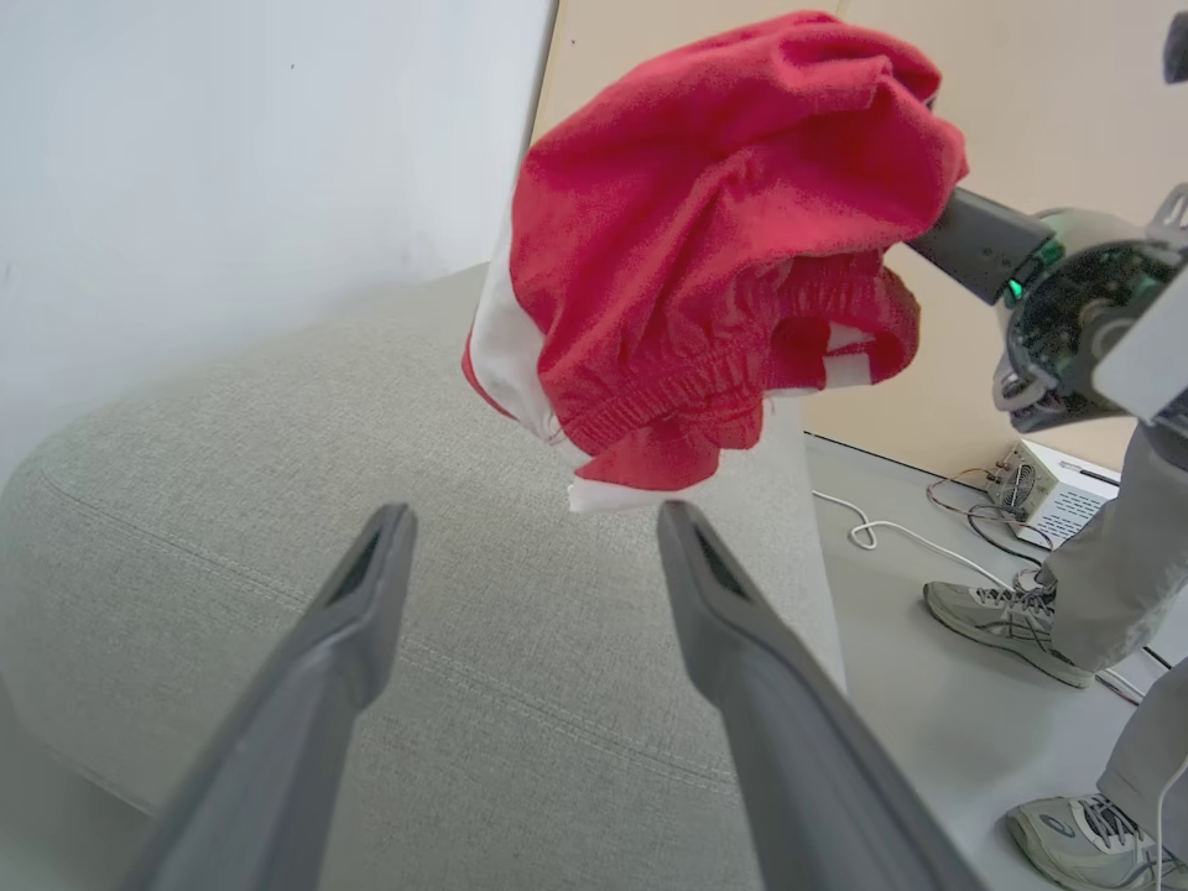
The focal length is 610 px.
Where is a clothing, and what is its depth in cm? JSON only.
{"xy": [693, 292], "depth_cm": 16.8}
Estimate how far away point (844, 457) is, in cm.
165.4
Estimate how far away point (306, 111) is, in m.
0.775
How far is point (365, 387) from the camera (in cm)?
46.4
